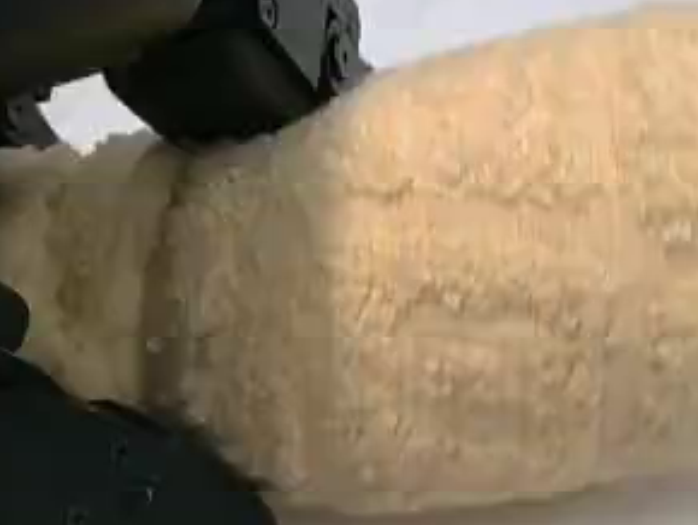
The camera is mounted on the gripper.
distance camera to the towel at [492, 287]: 11.7 centimeters
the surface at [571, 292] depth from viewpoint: 11.7 centimeters
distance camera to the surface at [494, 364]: 11.9 centimeters
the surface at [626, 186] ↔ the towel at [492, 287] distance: 2.0 centimeters
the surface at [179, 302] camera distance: 12.2 centimeters
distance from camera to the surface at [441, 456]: 12.3 centimeters
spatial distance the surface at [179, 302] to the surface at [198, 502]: 2.6 centimeters
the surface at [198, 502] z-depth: 11.1 centimeters
